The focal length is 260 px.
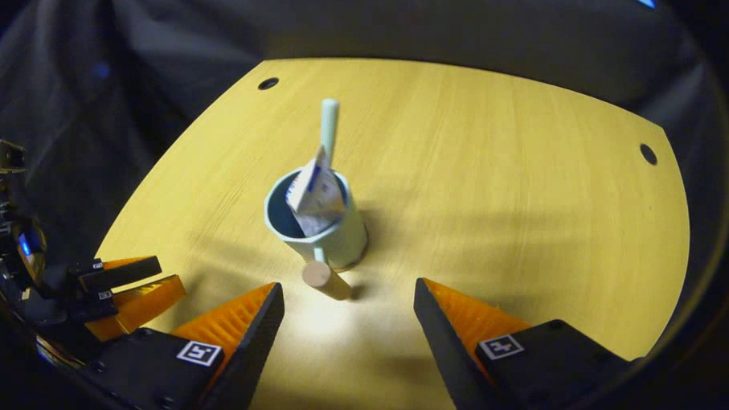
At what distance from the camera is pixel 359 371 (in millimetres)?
220

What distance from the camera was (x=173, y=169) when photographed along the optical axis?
0.444m

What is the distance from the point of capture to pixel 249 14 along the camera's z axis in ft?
1.375

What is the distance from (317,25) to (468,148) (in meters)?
0.444

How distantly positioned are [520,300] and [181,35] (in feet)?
3.325

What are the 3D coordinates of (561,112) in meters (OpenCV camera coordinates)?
(0.374, -0.180, 0.347)

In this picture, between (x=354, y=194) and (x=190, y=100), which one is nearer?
(x=354, y=194)

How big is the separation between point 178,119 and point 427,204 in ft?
3.203

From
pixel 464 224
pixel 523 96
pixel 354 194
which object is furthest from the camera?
pixel 523 96

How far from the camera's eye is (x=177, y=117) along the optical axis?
0.748m

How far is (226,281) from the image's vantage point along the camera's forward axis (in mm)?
301

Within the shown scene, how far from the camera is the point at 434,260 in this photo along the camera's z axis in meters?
0.275

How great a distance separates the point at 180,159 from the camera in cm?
45.4

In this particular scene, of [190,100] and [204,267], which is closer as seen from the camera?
[204,267]

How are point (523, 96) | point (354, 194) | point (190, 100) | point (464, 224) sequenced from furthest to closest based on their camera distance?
point (190, 100) → point (523, 96) → point (354, 194) → point (464, 224)

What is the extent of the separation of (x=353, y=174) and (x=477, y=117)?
0.231 meters

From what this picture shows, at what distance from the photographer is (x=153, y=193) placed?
0.420 m

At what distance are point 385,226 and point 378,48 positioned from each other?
43.6 centimetres

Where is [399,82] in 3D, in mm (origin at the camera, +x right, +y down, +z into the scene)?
(74, -270, 452)

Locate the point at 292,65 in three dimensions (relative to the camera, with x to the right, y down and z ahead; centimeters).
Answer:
(-18.4, -40.9, 56.3)

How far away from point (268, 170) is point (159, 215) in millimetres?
258

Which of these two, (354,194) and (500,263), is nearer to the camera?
(500,263)

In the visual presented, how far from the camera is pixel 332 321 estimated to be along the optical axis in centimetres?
25.8
